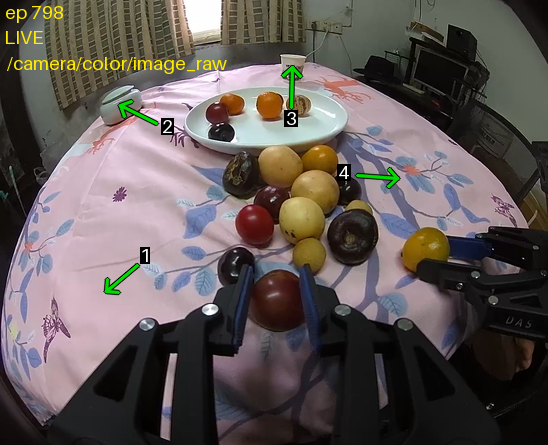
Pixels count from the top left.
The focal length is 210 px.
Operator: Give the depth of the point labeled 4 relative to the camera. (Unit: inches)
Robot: 9.0
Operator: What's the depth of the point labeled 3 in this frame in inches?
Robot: 18.2
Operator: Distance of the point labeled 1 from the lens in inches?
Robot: 5.5
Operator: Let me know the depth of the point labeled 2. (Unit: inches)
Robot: 15.6
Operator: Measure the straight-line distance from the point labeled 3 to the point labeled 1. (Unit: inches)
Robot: 23.8
